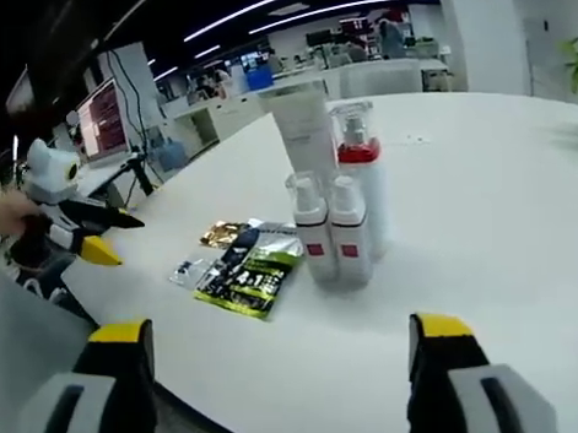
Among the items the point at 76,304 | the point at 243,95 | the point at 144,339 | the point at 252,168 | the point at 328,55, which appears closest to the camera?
the point at 144,339

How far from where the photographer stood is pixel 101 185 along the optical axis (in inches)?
20.41

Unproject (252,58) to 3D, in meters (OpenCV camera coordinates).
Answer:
(-0.777, -3.432, 4.811)

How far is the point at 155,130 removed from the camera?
11.710 ft

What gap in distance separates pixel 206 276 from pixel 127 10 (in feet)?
14.055

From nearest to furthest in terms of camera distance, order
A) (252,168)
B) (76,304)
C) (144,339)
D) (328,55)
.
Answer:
(144,339), (76,304), (252,168), (328,55)

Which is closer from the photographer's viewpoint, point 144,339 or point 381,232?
point 144,339

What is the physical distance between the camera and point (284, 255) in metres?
0.326

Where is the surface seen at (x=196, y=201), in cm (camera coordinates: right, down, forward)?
(-20.3, -3.2, 54.6)

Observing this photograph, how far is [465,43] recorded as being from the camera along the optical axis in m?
1.555

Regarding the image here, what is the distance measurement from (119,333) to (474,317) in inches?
10.34

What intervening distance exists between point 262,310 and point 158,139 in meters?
4.150

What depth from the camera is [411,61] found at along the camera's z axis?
0.966 metres

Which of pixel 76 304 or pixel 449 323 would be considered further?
pixel 76 304

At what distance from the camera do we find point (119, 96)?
0.528m

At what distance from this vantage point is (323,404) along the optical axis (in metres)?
0.165

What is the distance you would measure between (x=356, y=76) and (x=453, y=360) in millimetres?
1323

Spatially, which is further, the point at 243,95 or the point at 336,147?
the point at 243,95

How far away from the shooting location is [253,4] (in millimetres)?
3573

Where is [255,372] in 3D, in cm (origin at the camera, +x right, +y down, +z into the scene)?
(-2.9, 14.3, 20.3)

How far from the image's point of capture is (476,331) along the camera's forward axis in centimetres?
16.7

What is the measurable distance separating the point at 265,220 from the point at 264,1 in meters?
5.068

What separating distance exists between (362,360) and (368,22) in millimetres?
5205
